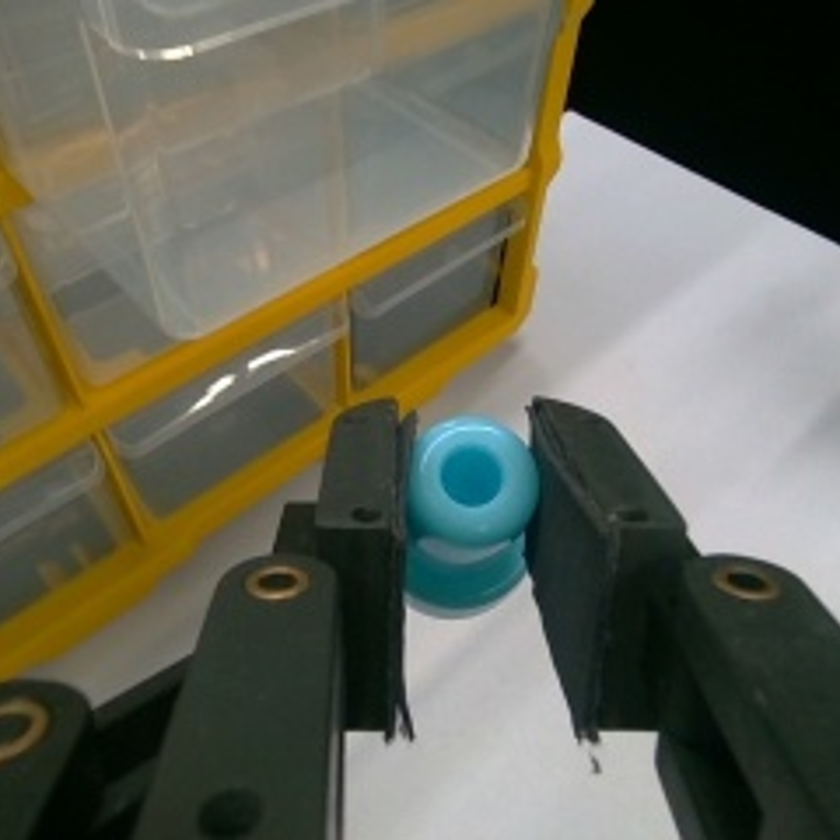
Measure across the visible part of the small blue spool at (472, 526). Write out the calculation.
Physical size ≈ 2.7 cm
Opposite edges: (472, 414), (472, 614)
Size in pixels = 614 - 414 = 200 px
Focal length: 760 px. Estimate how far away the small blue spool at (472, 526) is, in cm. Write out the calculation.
Depth = focal length * physical size / size in pixels = 760 * 2.7 / 200 = 10.3 cm
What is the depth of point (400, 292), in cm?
35.2
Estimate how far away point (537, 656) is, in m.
0.34
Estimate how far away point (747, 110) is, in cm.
120.6
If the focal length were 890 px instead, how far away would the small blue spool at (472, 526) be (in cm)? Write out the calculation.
Depth = focal length * physical size / size in pixels = 890 * 2.7 / 200 = 12.0 cm
